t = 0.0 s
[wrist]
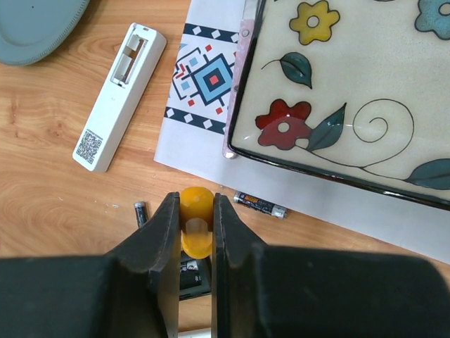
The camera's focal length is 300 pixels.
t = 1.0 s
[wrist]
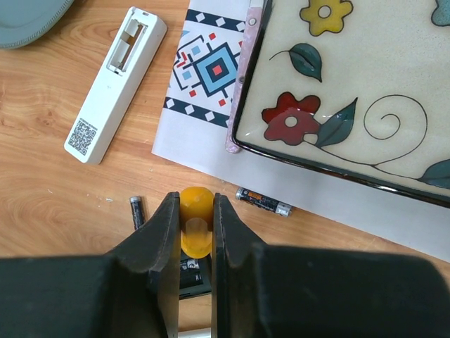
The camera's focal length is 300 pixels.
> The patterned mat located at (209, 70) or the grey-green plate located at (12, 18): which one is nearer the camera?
The patterned mat.
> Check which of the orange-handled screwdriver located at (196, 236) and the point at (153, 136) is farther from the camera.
The point at (153, 136).
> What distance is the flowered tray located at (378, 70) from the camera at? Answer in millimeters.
Roughly 210 mm.
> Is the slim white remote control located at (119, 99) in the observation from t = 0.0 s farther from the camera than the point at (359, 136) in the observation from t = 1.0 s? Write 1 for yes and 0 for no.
1
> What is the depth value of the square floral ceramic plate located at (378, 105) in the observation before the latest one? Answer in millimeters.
Roughly 213 mm.
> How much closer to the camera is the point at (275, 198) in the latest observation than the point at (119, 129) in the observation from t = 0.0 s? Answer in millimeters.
57 mm.
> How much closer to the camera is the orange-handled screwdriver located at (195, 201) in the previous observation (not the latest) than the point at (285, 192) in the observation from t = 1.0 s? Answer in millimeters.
102 mm.
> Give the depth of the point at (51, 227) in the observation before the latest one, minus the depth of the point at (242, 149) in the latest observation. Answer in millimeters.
83 mm.
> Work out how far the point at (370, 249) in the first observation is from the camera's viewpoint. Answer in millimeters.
Roughly 219 mm.
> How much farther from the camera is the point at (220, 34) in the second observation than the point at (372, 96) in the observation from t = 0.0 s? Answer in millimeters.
37 mm.
